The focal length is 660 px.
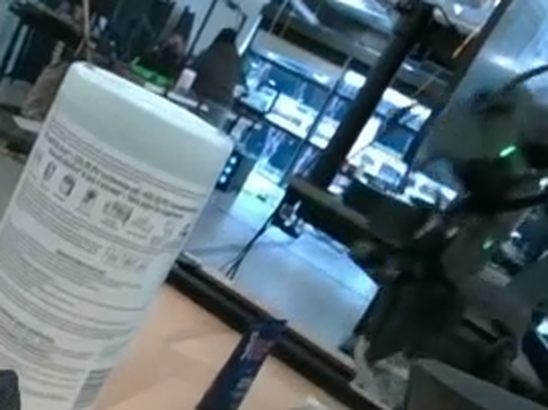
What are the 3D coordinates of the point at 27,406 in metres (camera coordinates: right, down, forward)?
(-0.145, 0.120, 0.361)

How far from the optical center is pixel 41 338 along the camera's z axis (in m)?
0.352

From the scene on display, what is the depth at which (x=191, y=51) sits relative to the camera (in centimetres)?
487.1

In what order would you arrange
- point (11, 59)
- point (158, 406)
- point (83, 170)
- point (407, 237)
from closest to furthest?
point (83, 170)
point (158, 406)
point (407, 237)
point (11, 59)

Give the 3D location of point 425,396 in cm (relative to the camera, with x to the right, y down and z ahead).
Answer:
(2.3, 2.9, 10.3)

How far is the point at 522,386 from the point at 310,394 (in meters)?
0.500

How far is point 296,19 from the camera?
487.2 centimetres

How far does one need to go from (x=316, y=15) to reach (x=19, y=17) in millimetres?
2145

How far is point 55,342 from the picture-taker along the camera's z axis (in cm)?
35.5

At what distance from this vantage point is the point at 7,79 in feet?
16.466

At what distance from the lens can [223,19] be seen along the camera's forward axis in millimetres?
4908

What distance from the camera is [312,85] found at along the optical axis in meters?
4.709

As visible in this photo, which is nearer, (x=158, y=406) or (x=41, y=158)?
(x=41, y=158)

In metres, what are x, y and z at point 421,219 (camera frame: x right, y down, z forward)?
(0.114, 0.013, 0.557)

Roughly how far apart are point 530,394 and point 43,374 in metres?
0.881

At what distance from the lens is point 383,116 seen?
1.399 metres

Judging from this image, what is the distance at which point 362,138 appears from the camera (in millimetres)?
1402

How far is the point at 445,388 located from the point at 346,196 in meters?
1.227

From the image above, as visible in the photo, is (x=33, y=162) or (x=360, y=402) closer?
(x=33, y=162)

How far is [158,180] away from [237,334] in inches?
17.13

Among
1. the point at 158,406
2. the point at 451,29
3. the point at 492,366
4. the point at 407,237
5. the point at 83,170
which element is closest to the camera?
the point at 83,170

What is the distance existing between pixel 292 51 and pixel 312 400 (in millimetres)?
4330

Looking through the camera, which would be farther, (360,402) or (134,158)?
(360,402)
